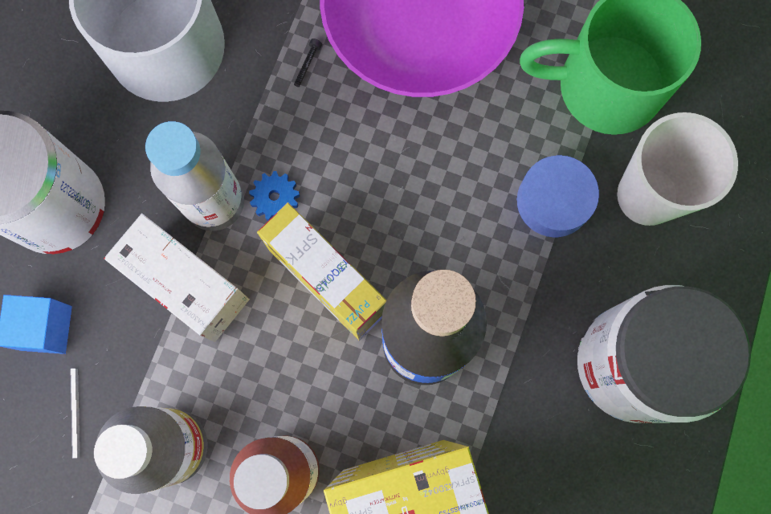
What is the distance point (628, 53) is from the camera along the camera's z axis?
70.2 centimetres

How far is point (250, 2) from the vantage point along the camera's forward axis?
71.6cm

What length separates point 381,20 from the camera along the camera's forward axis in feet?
2.320

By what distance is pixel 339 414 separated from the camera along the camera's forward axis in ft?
2.162

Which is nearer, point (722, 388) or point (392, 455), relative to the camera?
point (722, 388)

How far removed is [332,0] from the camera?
26.91 inches

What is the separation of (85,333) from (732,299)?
0.468 metres

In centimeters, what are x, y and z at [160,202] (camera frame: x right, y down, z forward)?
(-16.6, -4.0, 68.8)

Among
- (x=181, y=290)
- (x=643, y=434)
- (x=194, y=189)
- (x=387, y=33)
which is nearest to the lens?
(x=194, y=189)

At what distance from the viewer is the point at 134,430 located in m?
0.535

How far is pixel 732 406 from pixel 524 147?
23.8 cm

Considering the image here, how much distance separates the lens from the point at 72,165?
61.8 cm

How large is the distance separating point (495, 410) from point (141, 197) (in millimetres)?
302

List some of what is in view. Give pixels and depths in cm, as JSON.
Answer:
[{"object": "bottle", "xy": [149, 449], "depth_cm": 54.0}, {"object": "cylinder", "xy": [557, 196], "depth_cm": 66.1}]

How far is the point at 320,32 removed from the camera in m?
0.710

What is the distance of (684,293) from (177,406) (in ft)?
1.155

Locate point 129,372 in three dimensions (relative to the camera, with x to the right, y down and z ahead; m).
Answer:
(-0.183, 0.082, 0.666)

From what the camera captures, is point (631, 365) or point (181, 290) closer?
point (631, 365)
